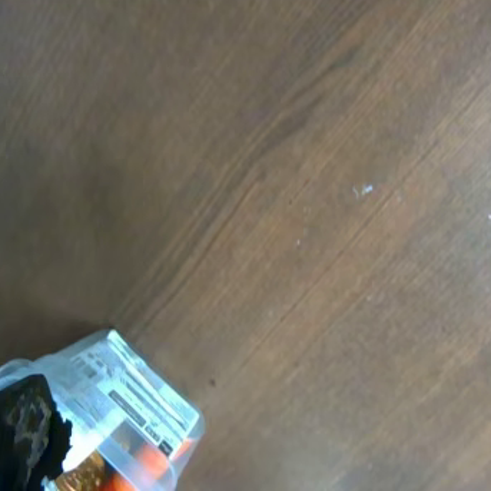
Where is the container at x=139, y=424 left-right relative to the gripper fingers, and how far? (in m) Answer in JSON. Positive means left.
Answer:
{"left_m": 0.09}
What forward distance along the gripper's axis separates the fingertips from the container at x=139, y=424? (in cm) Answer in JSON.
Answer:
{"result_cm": 15}
